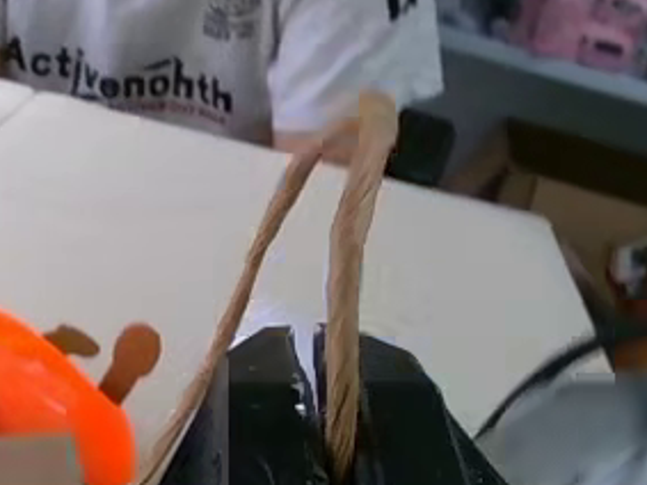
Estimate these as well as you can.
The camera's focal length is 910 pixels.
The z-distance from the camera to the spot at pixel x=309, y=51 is 0.716 m.
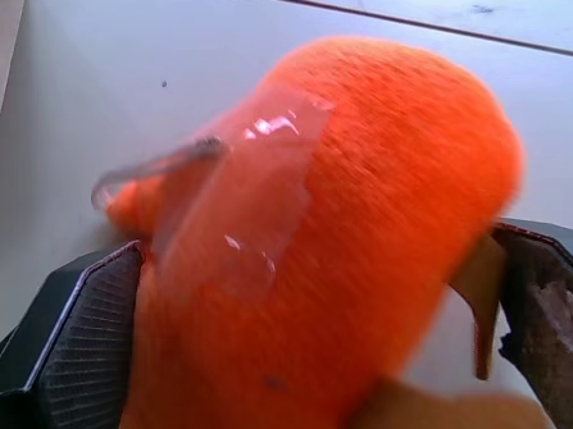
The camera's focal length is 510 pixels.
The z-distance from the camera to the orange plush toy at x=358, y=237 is 0.081 m.
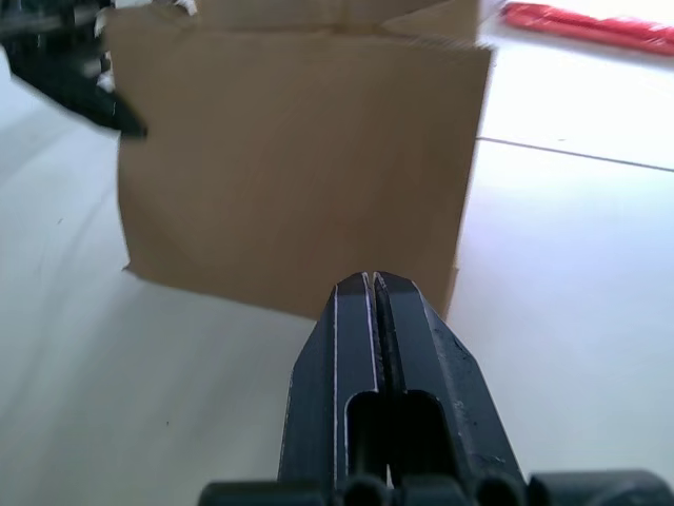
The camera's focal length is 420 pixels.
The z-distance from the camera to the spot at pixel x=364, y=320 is 0.073 m.
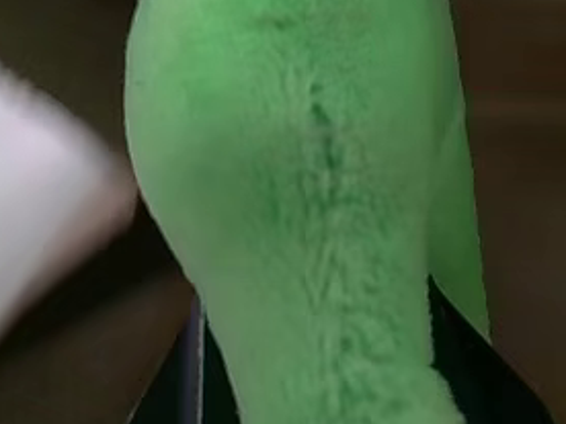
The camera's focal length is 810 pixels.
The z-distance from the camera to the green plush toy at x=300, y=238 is 0.065 m.
